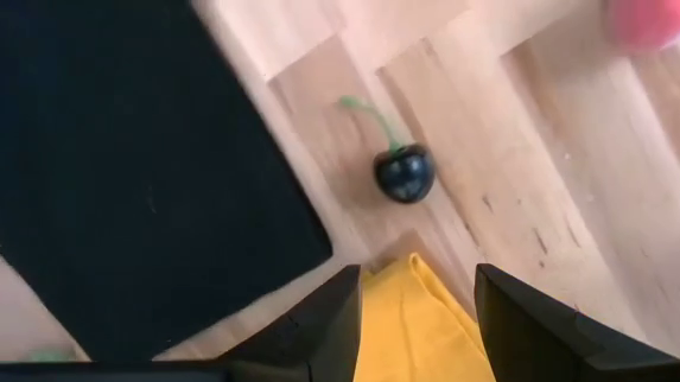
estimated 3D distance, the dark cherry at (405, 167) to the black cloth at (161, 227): 11.3 cm.
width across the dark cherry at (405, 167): 2.3 cm.
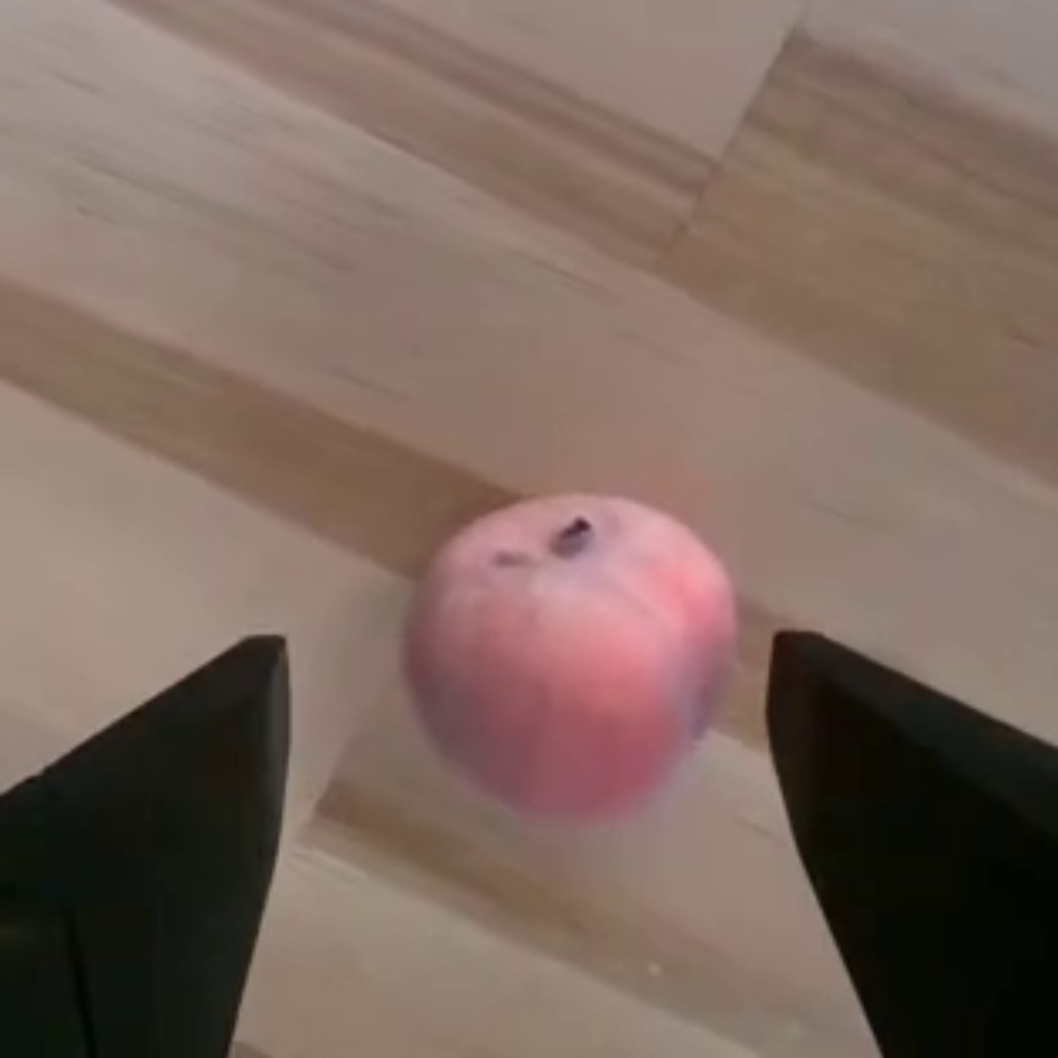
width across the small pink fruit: 3.1 cm.
